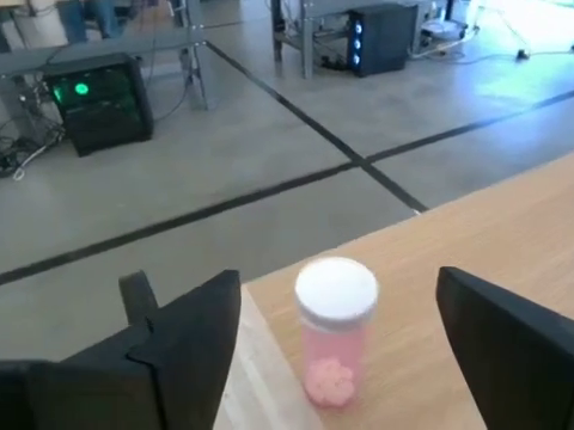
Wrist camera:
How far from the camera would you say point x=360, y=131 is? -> 240 centimeters, roughly.
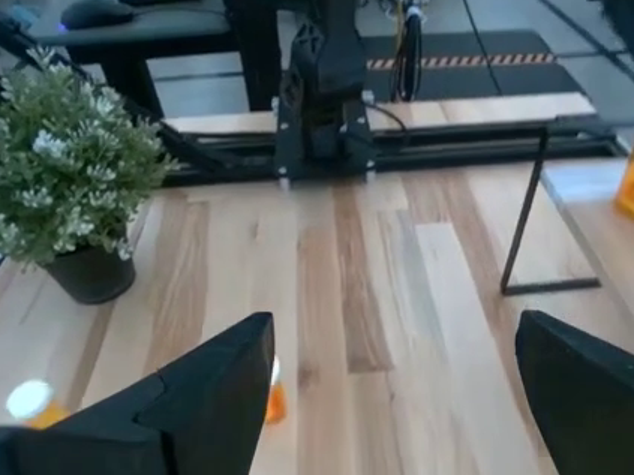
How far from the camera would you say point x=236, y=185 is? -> 63 centimeters, roughly.
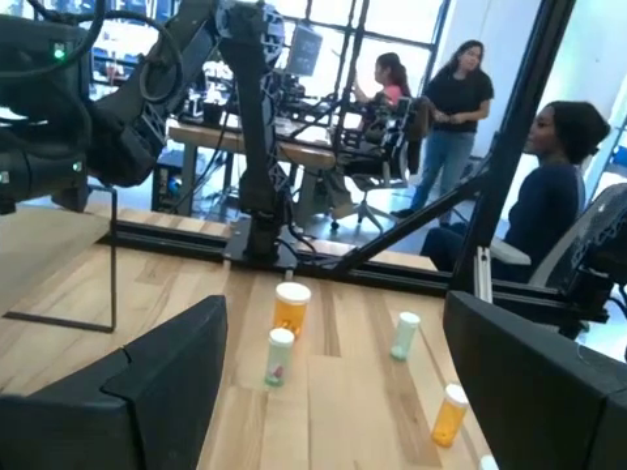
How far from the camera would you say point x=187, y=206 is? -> 212 centimeters, roughly.
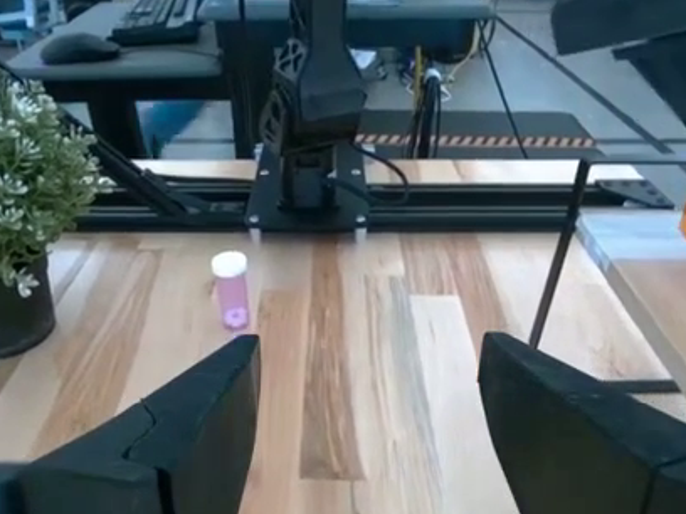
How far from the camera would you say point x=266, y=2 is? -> 84 centimeters, roughly.
